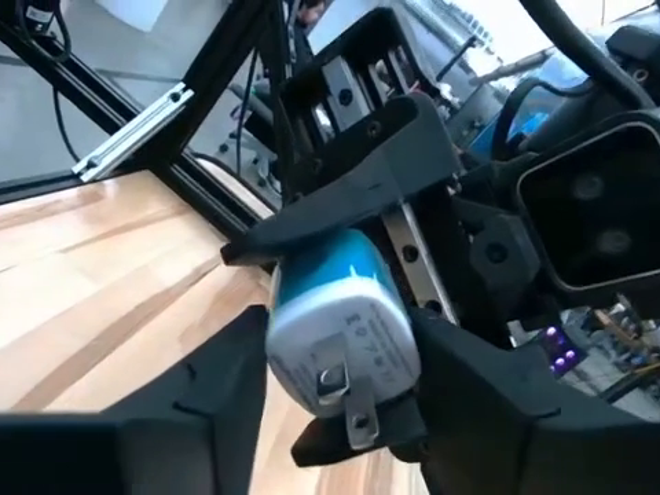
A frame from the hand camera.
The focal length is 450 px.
Compare the surface at 303,113 with the surface at 149,120: which one is closer to the camera? Answer: the surface at 303,113
Which of these two is further from the camera: the surface at 46,301, the surface at 311,373? Answer: the surface at 46,301
The surface at 311,373 is how far from the surface at 18,109? Answer: 2578 mm
